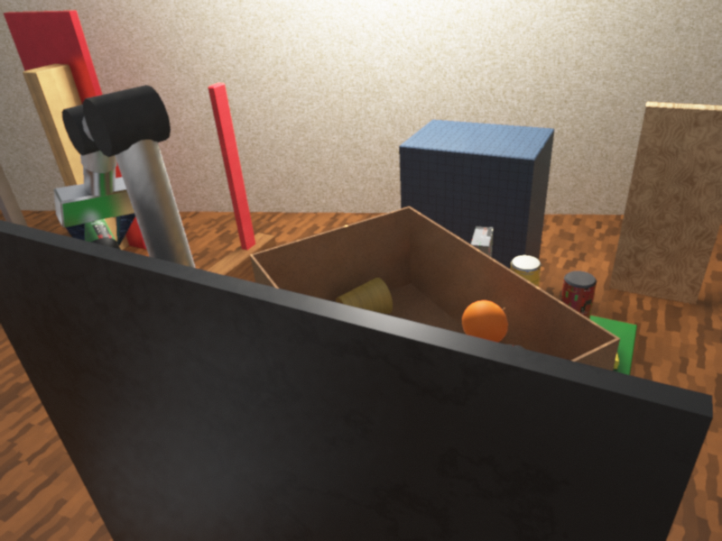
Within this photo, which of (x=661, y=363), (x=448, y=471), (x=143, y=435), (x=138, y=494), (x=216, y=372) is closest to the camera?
(x=448, y=471)

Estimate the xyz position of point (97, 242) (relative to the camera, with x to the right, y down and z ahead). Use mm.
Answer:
(-485, -52, 999)

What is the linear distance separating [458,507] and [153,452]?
44.2cm

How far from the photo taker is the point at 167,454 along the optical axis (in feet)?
2.338

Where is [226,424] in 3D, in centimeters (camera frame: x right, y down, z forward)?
(-14.8, 17.0, 59.8)

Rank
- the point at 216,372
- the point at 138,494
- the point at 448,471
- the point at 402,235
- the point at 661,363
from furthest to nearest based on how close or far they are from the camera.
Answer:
the point at 661,363
the point at 402,235
the point at 138,494
the point at 216,372
the point at 448,471

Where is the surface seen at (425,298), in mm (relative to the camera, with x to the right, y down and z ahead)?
(160, 70, 1345)

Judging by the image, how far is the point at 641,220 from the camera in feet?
8.067

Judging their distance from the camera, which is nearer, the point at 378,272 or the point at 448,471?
the point at 448,471

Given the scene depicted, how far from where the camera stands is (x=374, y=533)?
1.863ft

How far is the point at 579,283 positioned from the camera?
1149 millimetres

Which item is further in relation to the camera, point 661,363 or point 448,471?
point 661,363

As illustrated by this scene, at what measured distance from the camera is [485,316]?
0.938 m

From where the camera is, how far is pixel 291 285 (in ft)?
4.040

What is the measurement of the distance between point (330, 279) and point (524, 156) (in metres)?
1.154

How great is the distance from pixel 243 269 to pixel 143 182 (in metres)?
2.051

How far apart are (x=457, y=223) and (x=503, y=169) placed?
12.57 inches

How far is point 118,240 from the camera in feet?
3.377

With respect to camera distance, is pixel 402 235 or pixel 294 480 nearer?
pixel 294 480

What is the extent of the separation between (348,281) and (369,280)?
0.059m

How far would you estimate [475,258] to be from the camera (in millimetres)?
1115

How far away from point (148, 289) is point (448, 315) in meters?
0.857

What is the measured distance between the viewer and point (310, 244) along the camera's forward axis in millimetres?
1207
